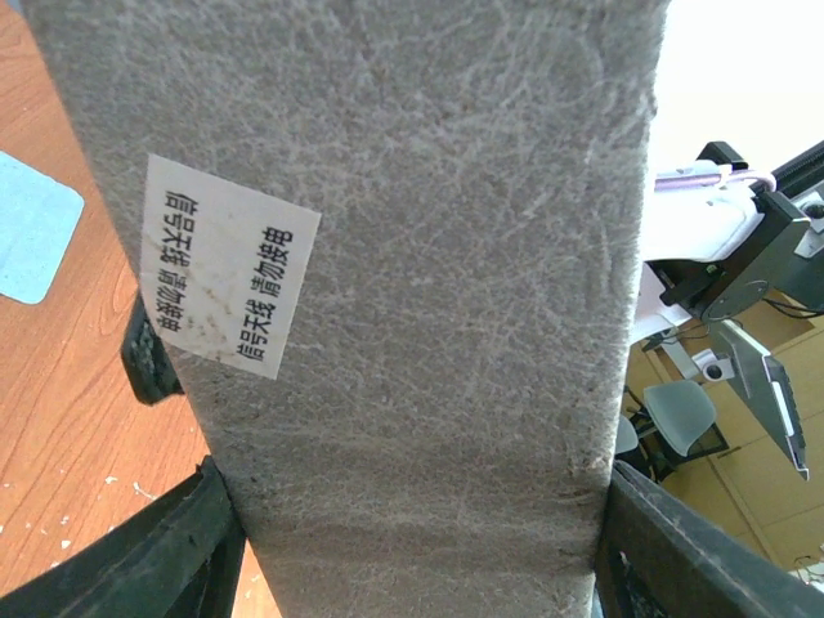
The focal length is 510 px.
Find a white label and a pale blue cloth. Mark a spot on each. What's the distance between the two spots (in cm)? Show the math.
White label: pixel (227, 247), depth ≈ 7.0 cm
Pale blue cloth: pixel (41, 211), depth ≈ 39.8 cm
Offset in the image plane ≈ 27.6 cm
Depth offset = 39.8 − 7.0 = 32.8 cm
Straight-line distance = √(offset in the image plane² + depth offset²) = √(27.6² + 32.8²) = 42.9 cm
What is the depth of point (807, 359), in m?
2.565
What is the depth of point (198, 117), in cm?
6.3
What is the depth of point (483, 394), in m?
0.079
